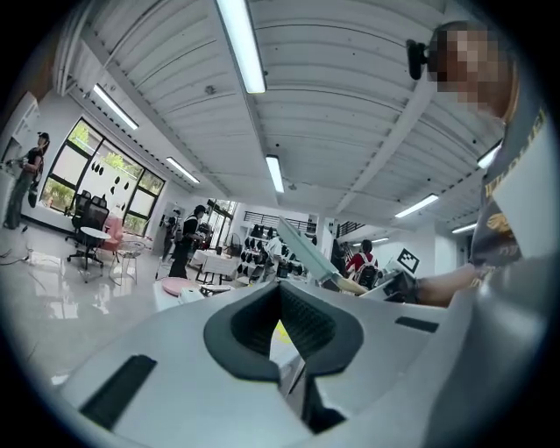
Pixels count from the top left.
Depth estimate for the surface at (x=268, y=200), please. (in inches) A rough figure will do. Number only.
185
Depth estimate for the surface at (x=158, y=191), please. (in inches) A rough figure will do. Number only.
149
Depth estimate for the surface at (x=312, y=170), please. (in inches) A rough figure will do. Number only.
107
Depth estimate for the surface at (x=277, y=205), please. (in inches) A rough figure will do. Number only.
182
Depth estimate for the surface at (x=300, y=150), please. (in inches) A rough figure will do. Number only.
88
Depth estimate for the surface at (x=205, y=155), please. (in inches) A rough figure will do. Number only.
111
